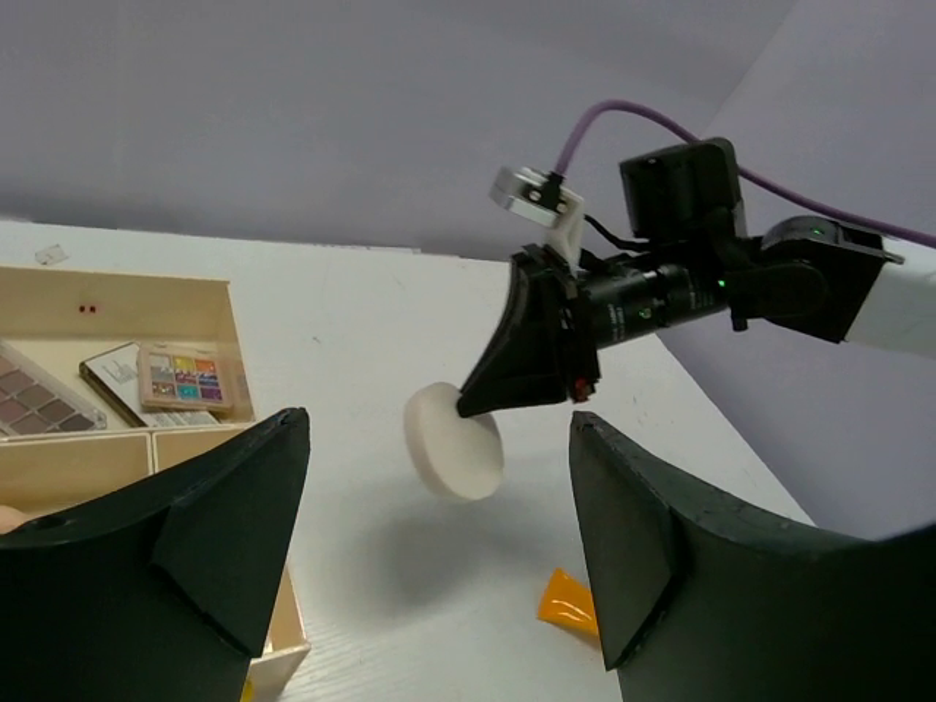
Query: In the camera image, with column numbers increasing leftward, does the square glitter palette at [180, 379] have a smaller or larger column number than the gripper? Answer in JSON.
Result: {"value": "larger"}
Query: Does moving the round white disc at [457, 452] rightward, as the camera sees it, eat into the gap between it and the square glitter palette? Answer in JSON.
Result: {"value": "no"}
